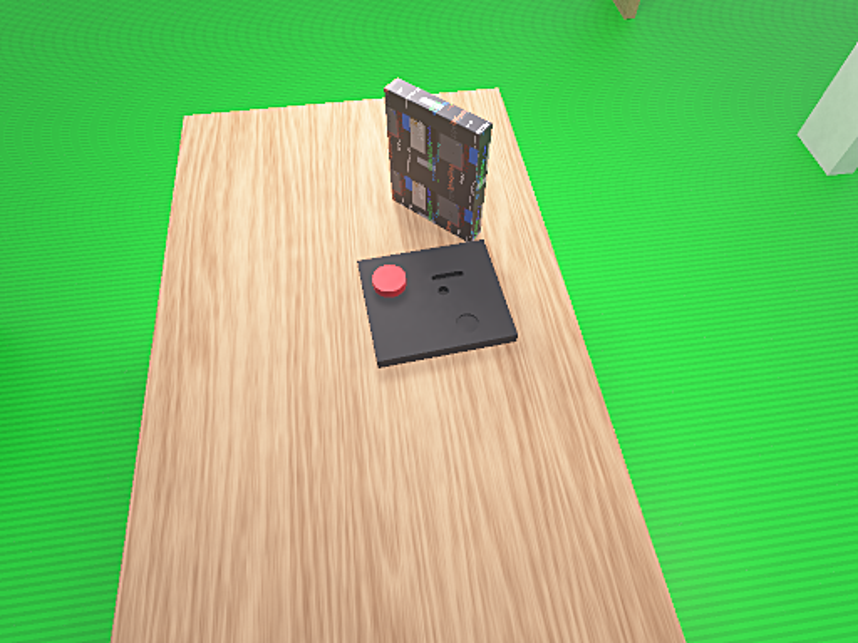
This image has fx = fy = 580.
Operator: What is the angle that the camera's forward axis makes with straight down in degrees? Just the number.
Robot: 33
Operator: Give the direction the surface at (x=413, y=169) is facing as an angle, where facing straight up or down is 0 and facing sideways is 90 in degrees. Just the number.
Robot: 90
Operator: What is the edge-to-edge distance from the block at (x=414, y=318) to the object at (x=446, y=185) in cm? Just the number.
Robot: 1.0
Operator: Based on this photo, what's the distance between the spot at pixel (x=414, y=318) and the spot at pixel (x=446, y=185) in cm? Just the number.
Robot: 22.8
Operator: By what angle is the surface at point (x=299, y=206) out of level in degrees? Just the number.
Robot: 0
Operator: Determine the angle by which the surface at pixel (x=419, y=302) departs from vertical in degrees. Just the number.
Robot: 90
